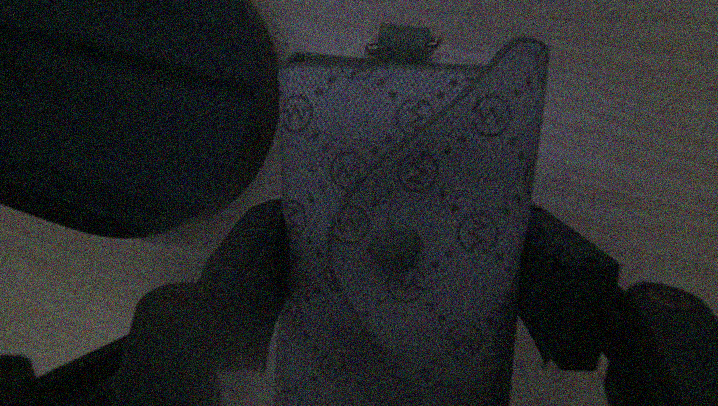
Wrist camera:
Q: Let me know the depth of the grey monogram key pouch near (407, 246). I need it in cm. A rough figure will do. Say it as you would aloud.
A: seven centimetres
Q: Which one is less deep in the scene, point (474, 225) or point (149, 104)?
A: point (474, 225)
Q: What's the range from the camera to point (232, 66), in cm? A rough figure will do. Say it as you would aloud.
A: nineteen centimetres
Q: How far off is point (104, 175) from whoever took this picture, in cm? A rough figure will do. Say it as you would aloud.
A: twenty-one centimetres
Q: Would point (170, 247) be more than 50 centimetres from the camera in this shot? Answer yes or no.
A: no
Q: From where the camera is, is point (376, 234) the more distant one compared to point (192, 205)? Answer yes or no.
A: no
